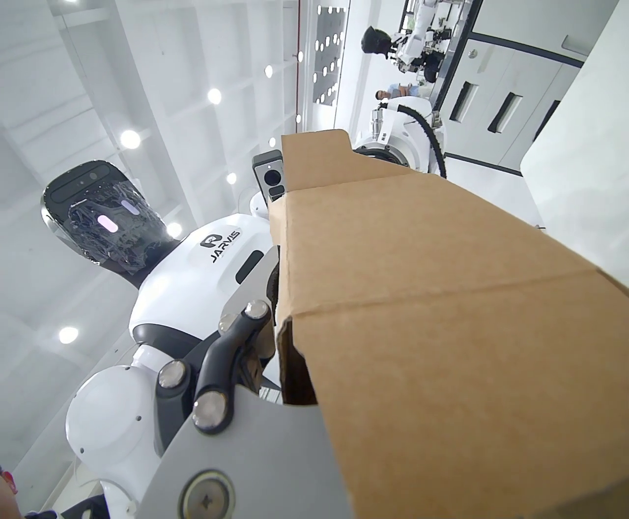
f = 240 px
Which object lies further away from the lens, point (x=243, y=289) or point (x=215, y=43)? point (x=215, y=43)
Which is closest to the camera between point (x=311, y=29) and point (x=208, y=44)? point (x=208, y=44)
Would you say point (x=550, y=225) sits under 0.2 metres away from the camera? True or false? False.
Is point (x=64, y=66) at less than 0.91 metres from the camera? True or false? False.
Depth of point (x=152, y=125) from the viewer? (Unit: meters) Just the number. 2.96
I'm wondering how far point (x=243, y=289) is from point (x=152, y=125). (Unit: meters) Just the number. 3.80
